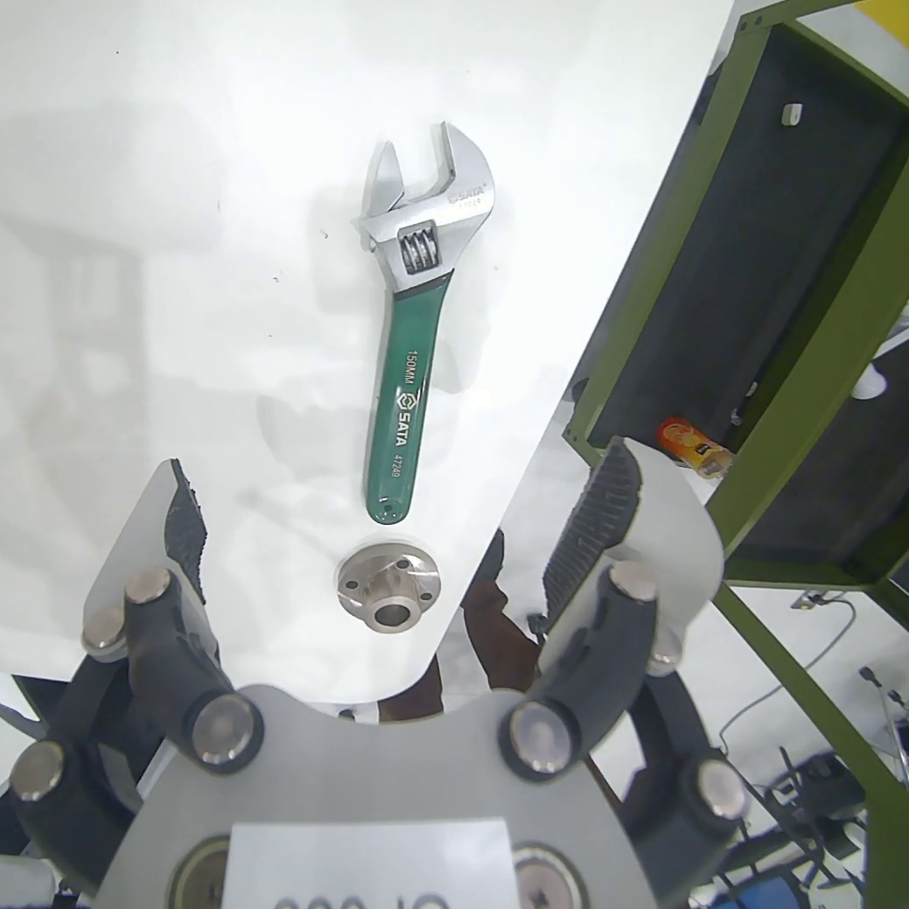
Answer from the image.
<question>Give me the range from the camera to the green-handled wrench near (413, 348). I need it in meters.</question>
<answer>0.153 m</answer>
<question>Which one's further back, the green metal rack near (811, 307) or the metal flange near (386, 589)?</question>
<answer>The green metal rack</answer>
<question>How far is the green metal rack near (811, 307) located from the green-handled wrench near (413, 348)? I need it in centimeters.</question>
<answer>93.1 cm</answer>
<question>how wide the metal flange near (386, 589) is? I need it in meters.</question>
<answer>0.047 m</answer>
